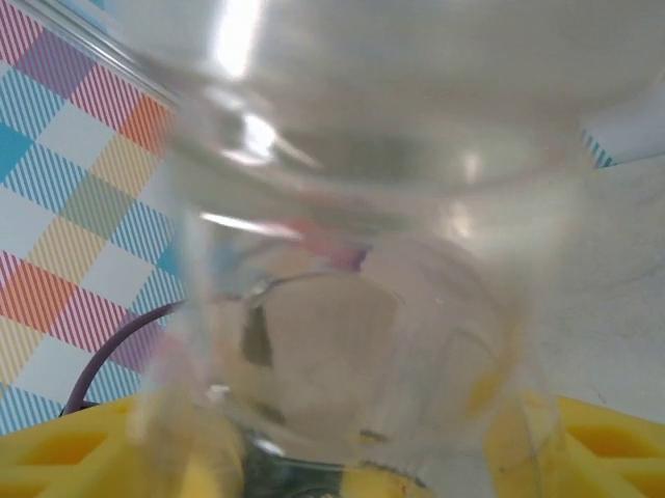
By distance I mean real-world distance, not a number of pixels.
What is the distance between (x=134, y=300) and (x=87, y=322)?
0.077 m

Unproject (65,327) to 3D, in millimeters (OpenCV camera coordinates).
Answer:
(-421, 124, 651)

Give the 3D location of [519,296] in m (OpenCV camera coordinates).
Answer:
(0.210, 0.050, 0.447)

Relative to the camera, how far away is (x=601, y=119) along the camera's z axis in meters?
0.411

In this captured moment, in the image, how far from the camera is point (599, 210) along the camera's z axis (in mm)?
431

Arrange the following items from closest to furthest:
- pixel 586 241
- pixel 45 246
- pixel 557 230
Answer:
pixel 586 241
pixel 557 230
pixel 45 246

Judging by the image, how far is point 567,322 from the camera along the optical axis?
39.4 centimetres

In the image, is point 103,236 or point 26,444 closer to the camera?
point 26,444

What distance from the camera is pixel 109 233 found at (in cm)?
69.1

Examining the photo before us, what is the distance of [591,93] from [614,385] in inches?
10.58

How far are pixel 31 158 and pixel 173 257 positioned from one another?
0.878ft

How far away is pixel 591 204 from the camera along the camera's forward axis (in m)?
0.441

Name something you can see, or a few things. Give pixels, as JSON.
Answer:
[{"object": "bottle", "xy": [353, 258]}]

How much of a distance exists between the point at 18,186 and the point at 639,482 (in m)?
0.797

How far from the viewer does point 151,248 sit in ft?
2.362

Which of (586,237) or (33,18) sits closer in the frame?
(586,237)

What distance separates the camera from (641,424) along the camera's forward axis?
6.8 cm

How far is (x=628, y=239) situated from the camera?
1.271ft
